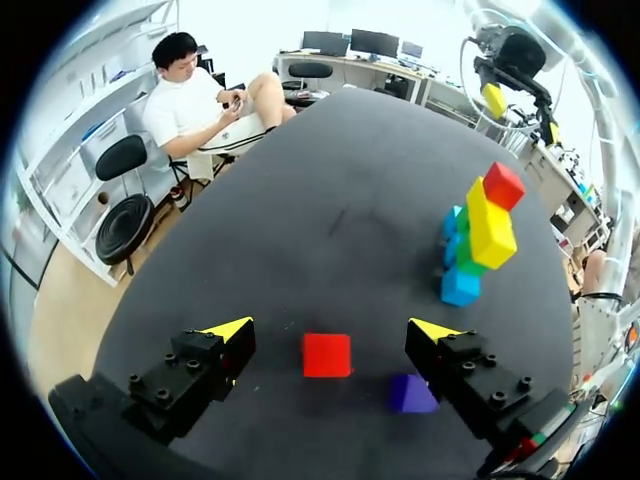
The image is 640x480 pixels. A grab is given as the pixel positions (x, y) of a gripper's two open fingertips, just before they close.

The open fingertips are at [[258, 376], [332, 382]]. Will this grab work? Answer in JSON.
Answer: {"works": false, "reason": "finger_hits_object"}

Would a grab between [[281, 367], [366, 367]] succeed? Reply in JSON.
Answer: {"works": true}

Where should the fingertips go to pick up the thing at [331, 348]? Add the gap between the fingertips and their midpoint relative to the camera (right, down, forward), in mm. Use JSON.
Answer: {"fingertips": [[289, 356], [357, 357]], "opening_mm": 53, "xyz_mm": [-4, 88, 147]}

